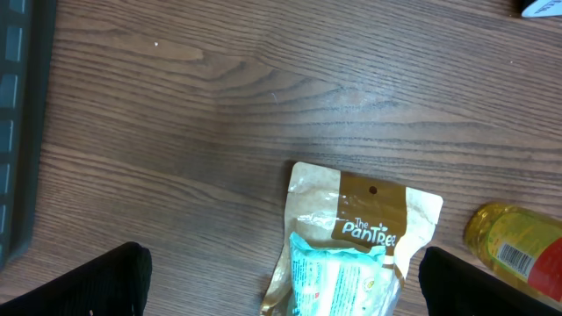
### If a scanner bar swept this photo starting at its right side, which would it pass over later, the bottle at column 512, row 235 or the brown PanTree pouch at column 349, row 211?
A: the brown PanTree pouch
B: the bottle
A

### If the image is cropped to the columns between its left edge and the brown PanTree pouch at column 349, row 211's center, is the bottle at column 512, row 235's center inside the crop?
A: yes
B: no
B

